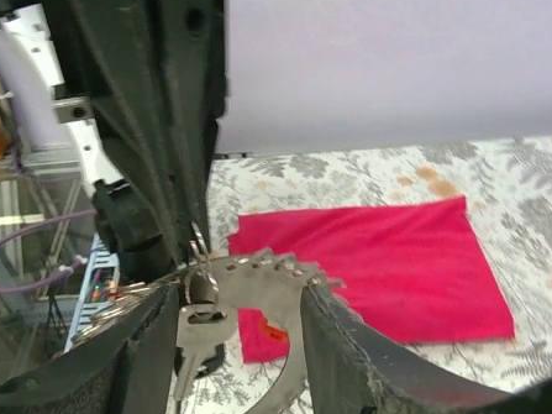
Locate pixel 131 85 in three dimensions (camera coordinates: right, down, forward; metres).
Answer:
(-0.049, -0.041, 0.161)

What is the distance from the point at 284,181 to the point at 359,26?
0.821ft

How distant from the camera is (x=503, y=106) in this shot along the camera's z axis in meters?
0.836

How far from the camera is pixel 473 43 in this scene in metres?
0.760

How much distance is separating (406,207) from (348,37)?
0.272 metres

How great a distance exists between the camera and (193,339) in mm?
175

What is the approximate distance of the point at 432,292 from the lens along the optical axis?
0.541 meters

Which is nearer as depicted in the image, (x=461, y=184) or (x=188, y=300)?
(x=188, y=300)

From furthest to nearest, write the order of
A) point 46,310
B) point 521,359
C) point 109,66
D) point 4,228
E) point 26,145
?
point 26,145
point 4,228
point 46,310
point 521,359
point 109,66

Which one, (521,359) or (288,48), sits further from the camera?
(288,48)

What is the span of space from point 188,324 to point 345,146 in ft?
2.291

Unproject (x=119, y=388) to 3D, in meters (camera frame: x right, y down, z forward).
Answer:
(-0.027, 0.032, 0.081)

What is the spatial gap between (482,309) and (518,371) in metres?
0.068

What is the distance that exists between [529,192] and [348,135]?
0.292 meters

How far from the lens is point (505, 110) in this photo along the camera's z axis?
840mm

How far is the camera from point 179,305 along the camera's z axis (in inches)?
6.64

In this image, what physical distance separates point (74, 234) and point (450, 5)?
0.624 metres

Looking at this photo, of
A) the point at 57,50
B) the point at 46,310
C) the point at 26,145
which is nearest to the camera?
the point at 57,50

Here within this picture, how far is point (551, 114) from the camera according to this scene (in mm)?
853

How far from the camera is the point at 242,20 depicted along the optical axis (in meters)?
0.709

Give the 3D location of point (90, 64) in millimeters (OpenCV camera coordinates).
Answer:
(-71, -54, 183)

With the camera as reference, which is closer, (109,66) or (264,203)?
(109,66)

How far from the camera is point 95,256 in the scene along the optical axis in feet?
2.030
